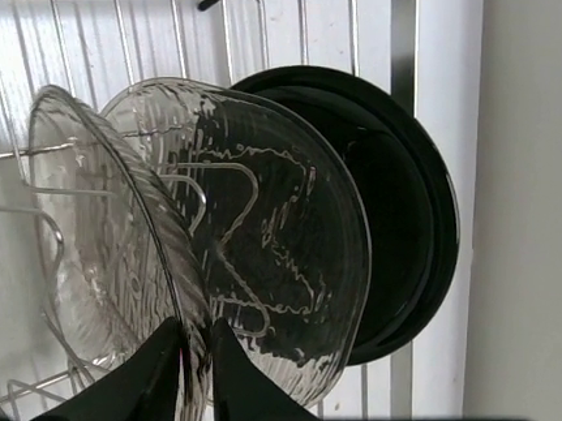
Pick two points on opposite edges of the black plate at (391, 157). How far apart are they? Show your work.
Actual size ≈ 12.4 cm
Opposite edges: (315, 66), (423, 326)
Apparent size = √((423 - 315)² + (326 - 66)²) = 282 px
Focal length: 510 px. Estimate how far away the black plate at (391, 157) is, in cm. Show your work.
Depth = focal length × actual size / apparent size = 510 × 12.4 / 282 = 22.4 cm
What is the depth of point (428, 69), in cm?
42.4
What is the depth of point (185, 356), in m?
0.132
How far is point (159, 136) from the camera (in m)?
0.198
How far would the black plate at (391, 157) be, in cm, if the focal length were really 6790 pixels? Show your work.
Depth = focal length × actual size / apparent size = 6790 × 12.4 / 282 = 298.6 cm
